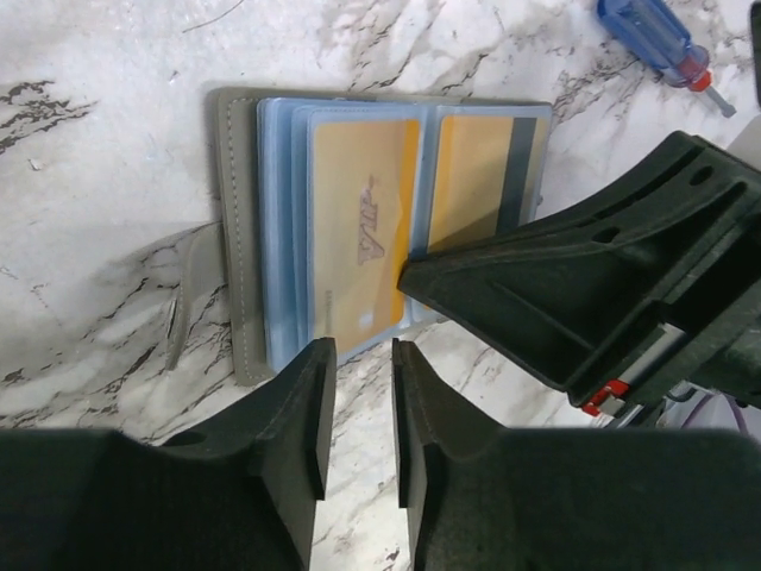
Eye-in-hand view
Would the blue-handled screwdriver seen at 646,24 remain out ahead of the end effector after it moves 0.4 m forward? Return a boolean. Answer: False
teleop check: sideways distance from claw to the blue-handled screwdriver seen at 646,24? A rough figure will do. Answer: Right 14 cm.
